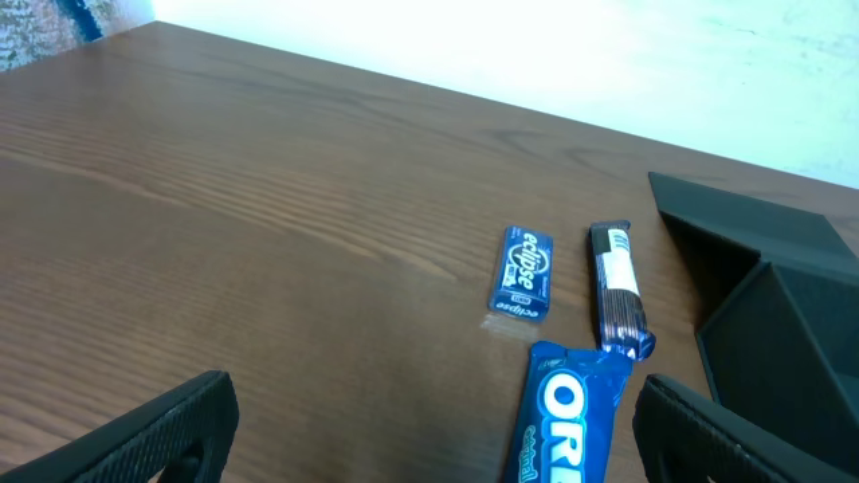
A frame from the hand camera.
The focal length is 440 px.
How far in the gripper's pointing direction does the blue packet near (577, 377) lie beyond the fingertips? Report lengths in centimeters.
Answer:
10.8 cm
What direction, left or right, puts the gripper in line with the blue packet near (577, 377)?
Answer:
right
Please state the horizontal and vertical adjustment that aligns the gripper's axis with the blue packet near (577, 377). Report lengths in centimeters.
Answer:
right 7.8 cm, down 9.6 cm
